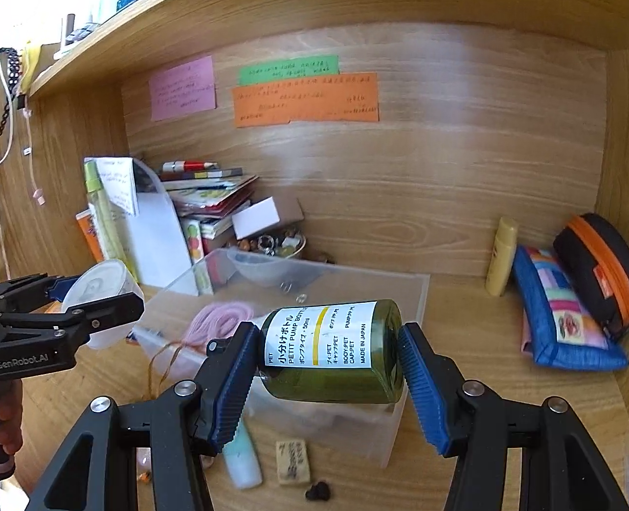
The direct distance between the dark green pump bottle at (332, 353) and the wooden stamp at (293, 461) works out to 6.1 inches.
Comparing the wooden stamp at (293, 461) and the dark green pump bottle at (332, 353), the smaller distance from the camera belongs to the dark green pump bottle.
Between pixel (204, 422) and the light blue tube at (241, 461), the one that lies farther from the camera is the light blue tube at (241, 461).
